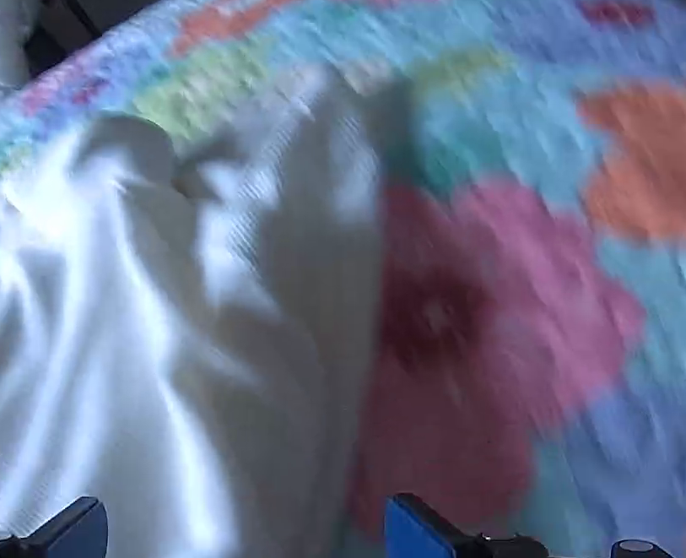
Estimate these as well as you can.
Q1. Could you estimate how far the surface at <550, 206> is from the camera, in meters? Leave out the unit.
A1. 0.260

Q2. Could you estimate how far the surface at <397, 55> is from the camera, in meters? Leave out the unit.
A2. 0.391

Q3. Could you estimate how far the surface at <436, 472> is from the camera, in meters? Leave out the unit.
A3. 0.205

